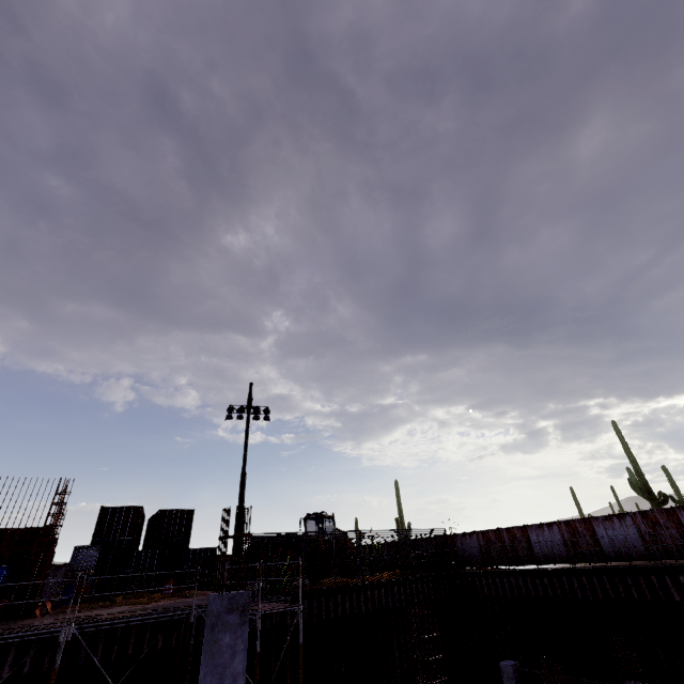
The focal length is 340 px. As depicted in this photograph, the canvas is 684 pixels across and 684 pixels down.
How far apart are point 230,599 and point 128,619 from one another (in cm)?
931

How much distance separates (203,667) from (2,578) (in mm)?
15510

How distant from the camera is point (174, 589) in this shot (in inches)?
835

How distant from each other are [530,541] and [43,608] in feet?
90.1

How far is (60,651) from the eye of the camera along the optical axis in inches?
423

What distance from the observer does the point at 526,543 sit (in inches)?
801

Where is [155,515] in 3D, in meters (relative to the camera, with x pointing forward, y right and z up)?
(25.66, -13.99, -13.03)

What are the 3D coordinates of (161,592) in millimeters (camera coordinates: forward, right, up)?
(20734, -10918, -15194)

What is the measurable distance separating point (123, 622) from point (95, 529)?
11.1 metres

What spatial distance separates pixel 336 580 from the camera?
2006 centimetres

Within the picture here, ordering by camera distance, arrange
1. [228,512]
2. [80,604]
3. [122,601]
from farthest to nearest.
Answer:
[122,601] → [80,604] → [228,512]

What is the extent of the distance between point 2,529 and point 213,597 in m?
16.6

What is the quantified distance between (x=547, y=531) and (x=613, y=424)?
46.2 ft

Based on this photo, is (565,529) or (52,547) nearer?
(52,547)

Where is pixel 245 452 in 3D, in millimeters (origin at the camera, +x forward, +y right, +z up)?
(20094, -5683, -6499)

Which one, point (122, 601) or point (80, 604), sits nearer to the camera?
point (80, 604)

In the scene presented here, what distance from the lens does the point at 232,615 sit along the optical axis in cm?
616

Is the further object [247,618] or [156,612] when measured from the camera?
[156,612]

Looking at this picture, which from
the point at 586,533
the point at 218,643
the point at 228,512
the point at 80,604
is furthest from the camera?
the point at 586,533

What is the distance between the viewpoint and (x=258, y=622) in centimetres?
1080

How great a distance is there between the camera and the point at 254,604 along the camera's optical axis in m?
12.9

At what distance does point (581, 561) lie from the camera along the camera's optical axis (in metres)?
19.7

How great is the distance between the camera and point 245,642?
6074 millimetres
